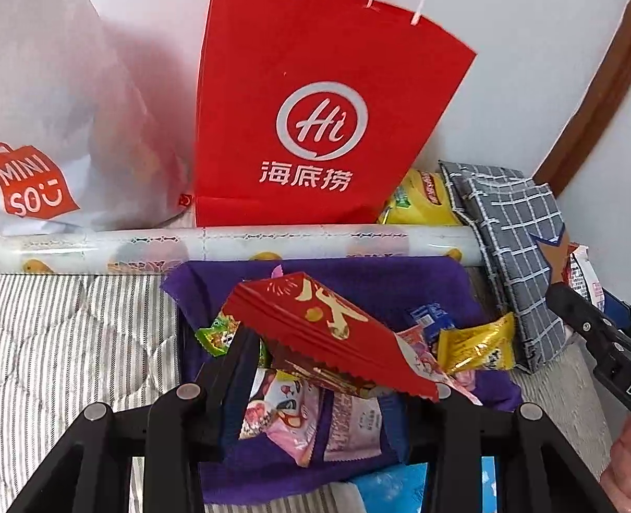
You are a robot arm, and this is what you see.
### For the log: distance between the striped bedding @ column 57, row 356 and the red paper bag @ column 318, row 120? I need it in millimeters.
332 mm

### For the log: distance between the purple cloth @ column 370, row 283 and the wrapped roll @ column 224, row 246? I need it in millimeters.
167 mm

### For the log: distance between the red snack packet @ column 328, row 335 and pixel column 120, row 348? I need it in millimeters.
263 mm

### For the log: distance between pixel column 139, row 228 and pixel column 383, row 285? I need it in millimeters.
277 mm

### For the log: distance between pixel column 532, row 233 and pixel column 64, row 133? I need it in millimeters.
635 mm

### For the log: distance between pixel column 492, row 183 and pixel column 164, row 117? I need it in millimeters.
495 mm

